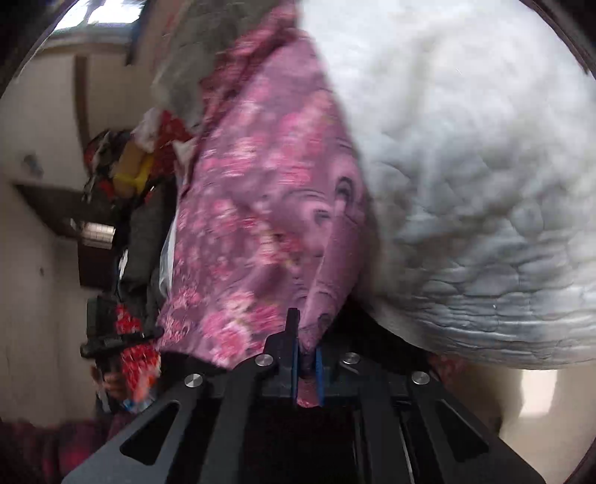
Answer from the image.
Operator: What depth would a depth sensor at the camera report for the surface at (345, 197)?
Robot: Approx. 0.108 m.
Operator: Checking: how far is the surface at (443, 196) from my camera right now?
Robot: Approx. 0.077 m.
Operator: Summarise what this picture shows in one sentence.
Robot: A gripper pinches a purple floral fabric beside a white quilted item in a cluttered room, with a hand and another dark device visible at the left.
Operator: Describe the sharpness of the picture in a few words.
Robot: Somewhat soft, with motion blur
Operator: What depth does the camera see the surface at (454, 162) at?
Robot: Approx. 0.069 m.
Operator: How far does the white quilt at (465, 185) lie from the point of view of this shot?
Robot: Approx. 0.068 m.
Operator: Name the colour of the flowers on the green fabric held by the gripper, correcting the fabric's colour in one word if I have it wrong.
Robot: Purple
